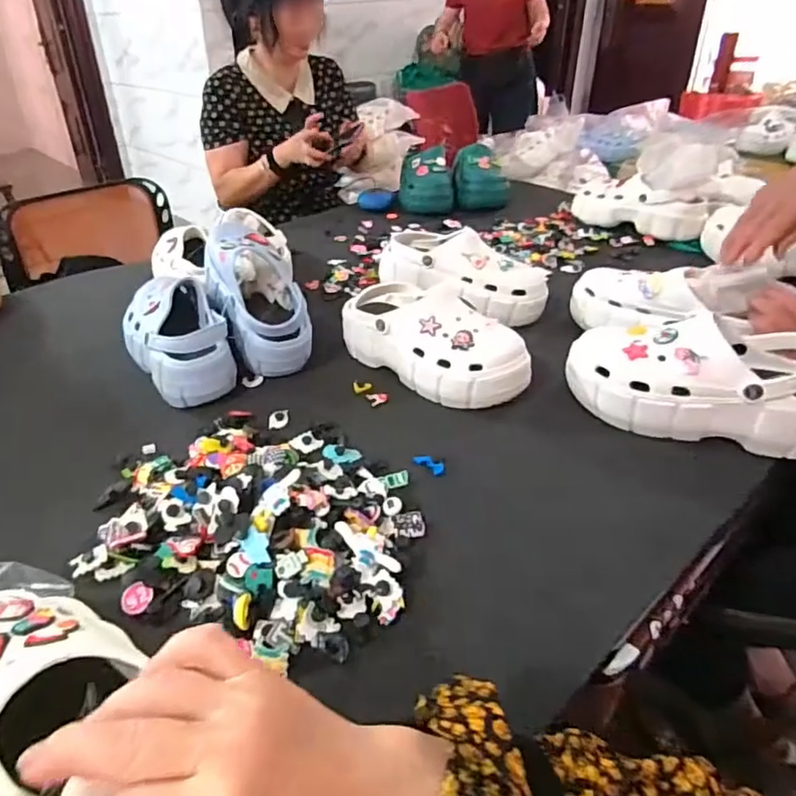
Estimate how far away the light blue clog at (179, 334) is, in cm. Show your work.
Edge pixels: (179, 277), (179, 409)
Physical size ≈ 16.9 cm
Apparent size = 409 − 277 = 132 px
Focal length ≈ 570 px
Distance = focal length × physical size ÷ apparent size = 570 × 16.9 ÷ 132 = 73.0 cm
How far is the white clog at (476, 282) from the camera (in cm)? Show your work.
Edge pixels: (385, 242), (547, 298)
Physical size ≈ 25.9 cm
Apparent size = √((547 − 385)² + (298 − 242)²) = 171 px
Distance = focal length × physical size ÷ apparent size = 570 × 25.9 ÷ 171 = 86.3 cm
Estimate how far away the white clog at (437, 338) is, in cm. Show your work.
Edge pixels: (354, 296), (524, 390)
Physical size ≈ 24.2 cm
Apparent size = √((524 − 354)² + (390 − 296)²) = 194 px
Distance = focal length × physical size ÷ apparent size = 570 × 24.2 ÷ 194 = 71.1 cm
